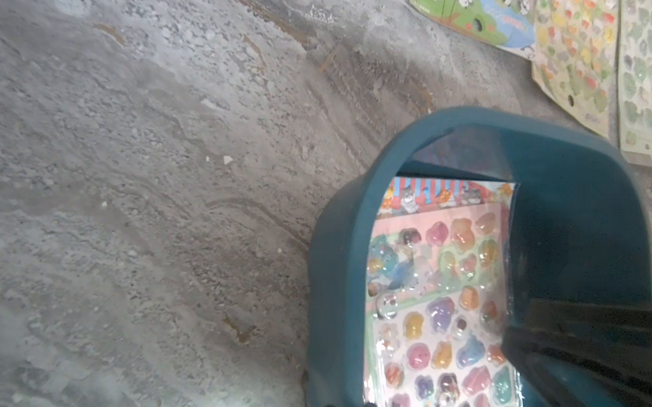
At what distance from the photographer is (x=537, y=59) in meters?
0.216

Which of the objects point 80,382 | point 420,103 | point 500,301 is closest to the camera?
point 80,382

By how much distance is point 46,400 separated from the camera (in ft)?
0.362

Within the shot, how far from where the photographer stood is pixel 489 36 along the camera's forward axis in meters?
0.200

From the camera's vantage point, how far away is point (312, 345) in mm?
135

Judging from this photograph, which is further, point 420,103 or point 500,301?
point 420,103

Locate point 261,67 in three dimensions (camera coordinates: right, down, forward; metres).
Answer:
(-0.027, -0.054, 0.149)

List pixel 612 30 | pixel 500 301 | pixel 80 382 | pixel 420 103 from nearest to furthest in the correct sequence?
pixel 80 382 < pixel 500 301 < pixel 420 103 < pixel 612 30

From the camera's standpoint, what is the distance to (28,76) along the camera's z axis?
0.120m

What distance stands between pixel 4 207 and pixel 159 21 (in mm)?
81

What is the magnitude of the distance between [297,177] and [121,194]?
6.7 centimetres

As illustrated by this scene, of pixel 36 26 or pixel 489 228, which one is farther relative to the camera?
pixel 489 228

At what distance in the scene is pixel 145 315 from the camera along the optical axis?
0.123 meters

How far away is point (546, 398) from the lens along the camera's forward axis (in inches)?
4.96

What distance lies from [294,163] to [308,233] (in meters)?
0.030

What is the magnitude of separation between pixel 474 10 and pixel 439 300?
0.161m

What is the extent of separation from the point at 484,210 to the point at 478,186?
11 mm

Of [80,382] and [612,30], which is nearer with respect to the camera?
[80,382]

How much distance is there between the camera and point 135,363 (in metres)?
0.120

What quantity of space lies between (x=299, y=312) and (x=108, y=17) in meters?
0.127

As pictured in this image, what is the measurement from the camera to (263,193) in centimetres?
14.3

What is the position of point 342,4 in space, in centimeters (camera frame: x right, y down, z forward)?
(0.9, -8.9, 16.7)

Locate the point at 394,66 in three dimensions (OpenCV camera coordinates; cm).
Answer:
(3.6, -6.6, 17.5)
